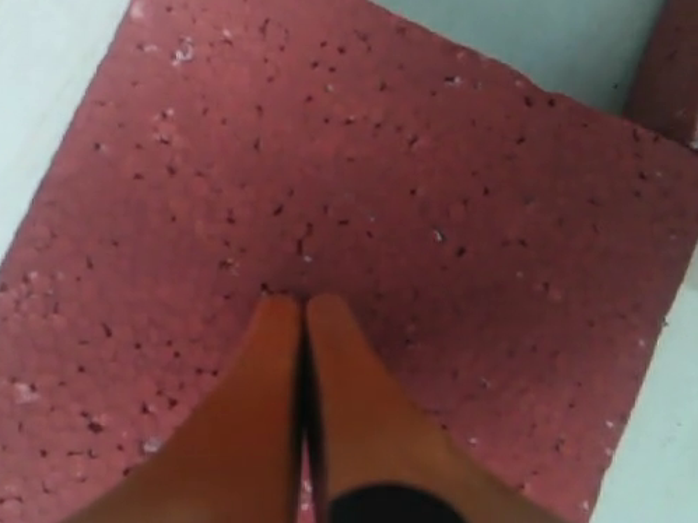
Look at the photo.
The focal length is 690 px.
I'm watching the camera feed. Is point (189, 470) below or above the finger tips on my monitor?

below

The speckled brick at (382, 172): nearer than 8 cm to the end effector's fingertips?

yes

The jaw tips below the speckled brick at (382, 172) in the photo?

yes

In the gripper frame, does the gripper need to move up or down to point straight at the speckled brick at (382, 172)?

up

